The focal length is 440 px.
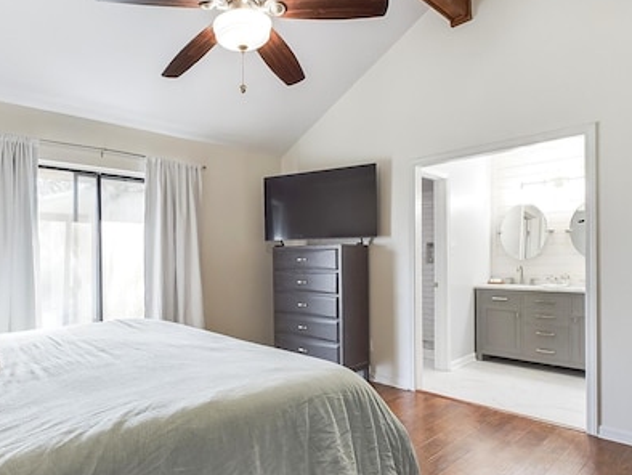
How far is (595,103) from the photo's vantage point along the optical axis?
10.3 ft

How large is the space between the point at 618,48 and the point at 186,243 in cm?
329

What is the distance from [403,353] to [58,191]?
10.4 ft

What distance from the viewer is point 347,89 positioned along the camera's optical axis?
14.0 feet

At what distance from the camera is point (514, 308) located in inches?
191

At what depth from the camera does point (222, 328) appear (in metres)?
4.23

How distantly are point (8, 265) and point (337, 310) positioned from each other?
2.57 metres

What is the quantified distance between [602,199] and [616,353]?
0.96 metres

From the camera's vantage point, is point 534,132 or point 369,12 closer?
point 369,12

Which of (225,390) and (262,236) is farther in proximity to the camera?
(262,236)

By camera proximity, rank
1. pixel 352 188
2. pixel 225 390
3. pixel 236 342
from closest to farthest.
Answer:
pixel 225 390 → pixel 236 342 → pixel 352 188

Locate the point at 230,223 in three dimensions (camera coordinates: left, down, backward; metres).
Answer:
(0.90, -0.13, -4.35)

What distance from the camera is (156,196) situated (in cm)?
363

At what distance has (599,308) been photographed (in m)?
3.08

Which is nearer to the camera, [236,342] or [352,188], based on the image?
[236,342]

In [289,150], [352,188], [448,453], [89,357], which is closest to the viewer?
[89,357]

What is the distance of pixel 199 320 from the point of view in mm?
3815

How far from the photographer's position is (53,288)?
3.08m

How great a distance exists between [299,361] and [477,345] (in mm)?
3944

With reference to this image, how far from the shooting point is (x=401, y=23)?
3.80m

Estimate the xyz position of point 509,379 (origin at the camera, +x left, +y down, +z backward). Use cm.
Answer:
(-174, 134, -436)

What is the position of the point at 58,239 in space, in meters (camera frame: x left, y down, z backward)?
(2.01, 0.02, -3.14)

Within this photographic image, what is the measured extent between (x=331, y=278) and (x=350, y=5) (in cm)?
227
